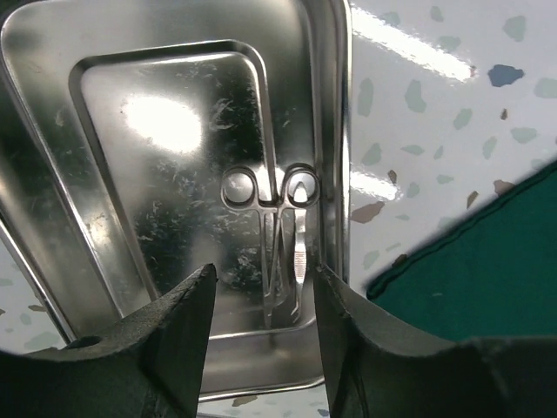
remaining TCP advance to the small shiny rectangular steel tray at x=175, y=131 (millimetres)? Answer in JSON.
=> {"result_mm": 67}
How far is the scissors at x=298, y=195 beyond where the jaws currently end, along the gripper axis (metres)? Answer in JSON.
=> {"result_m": 0.060}
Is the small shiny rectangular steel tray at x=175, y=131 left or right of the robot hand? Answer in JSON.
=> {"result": "left"}
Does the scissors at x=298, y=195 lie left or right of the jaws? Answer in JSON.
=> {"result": "right"}
